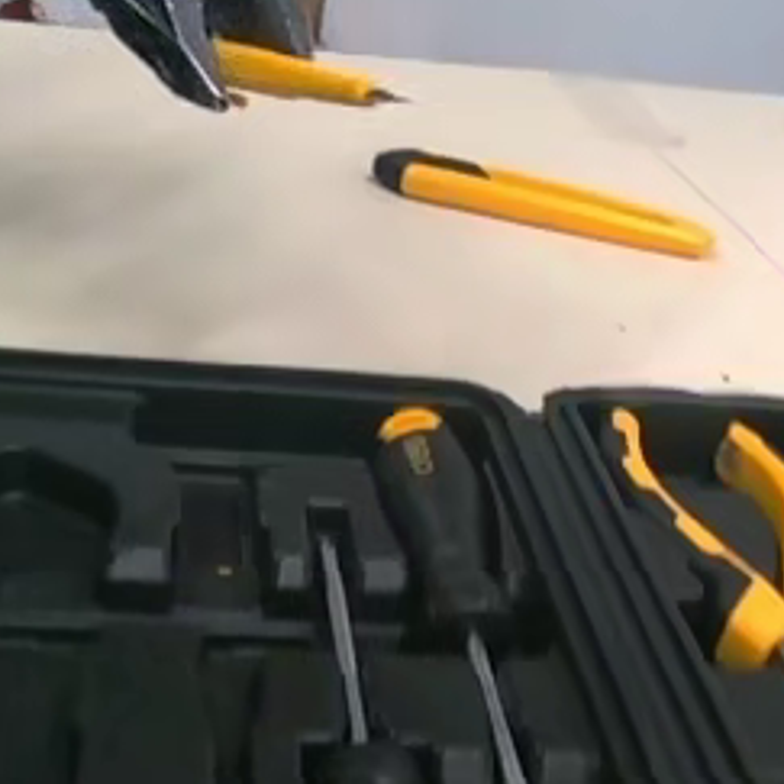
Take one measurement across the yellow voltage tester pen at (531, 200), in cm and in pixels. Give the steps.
Physical size: about 14.8 cm
Edges: (374, 165), (711, 241)
Size in pixels = sqrt((711 - 374)^2 + (241 - 165)^2) = 345 px
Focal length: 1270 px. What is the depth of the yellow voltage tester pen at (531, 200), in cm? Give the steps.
Depth = focal length * physical size / size in pixels = 1270 * 14.8 / 345 = 54.5 cm
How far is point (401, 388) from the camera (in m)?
0.341
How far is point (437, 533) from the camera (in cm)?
29.1
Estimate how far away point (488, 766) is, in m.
0.238
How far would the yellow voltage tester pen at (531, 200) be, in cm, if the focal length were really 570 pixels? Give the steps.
Depth = focal length * physical size / size in pixels = 570 * 14.8 / 345 = 24.5 cm
